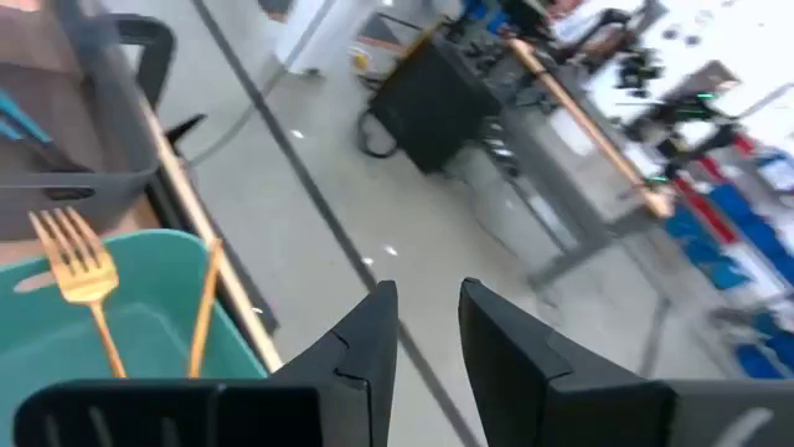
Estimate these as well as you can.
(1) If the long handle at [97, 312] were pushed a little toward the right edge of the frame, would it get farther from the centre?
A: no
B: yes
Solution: A
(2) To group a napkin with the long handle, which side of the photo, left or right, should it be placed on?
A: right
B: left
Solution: B
